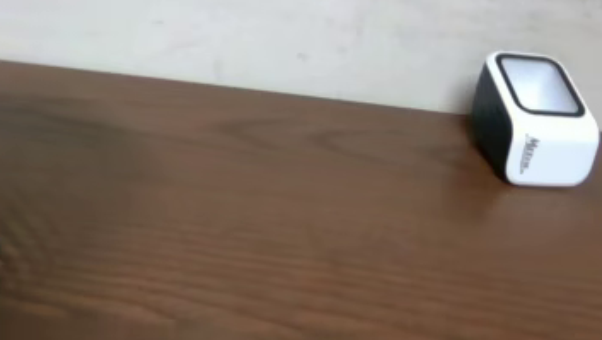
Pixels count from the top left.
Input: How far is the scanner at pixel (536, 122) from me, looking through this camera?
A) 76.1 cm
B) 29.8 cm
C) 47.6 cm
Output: C) 47.6 cm
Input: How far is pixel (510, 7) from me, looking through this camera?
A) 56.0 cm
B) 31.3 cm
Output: A) 56.0 cm
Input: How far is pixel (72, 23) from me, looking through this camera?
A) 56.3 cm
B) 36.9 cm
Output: A) 56.3 cm
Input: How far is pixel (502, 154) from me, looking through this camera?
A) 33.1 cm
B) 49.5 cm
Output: B) 49.5 cm
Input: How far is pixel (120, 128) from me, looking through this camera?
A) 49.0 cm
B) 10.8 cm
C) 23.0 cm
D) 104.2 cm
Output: A) 49.0 cm
